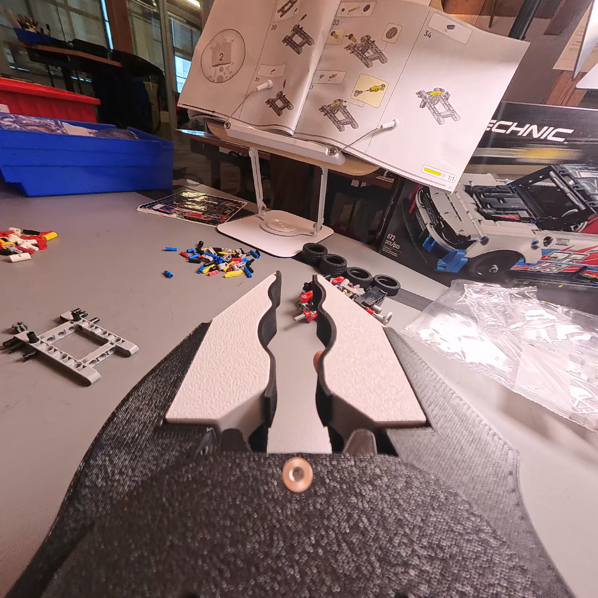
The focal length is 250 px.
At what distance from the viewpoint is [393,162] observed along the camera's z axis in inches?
13.81

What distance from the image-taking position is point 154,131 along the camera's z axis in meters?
3.48

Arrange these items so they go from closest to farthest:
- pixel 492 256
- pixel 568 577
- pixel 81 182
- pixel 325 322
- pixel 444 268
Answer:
1. pixel 325 322
2. pixel 568 577
3. pixel 492 256
4. pixel 444 268
5. pixel 81 182

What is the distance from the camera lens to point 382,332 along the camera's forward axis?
0.09m

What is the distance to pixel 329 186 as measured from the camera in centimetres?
172.9

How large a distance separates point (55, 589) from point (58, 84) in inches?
220.67

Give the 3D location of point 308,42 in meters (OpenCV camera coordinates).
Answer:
(0.014, -0.365, 0.357)

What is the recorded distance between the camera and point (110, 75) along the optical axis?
2.60 meters

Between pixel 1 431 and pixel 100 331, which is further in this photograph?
pixel 100 331

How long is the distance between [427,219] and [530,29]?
19.317ft

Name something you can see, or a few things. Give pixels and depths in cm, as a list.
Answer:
- white stand (278, 226): 51.0 cm
- instruction booklet (339, 74): 35.3 cm
- grey table (113, 291): 28.2 cm

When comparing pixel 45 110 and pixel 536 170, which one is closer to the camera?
pixel 536 170

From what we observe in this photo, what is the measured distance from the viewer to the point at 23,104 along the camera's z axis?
60.2 cm

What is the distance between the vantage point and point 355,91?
0.35 m

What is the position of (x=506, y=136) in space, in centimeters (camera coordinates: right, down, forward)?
(28.1, -22.0, 33.9)

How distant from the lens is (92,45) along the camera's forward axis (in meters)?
2.31

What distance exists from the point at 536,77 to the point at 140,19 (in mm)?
6352

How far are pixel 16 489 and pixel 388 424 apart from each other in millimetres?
205
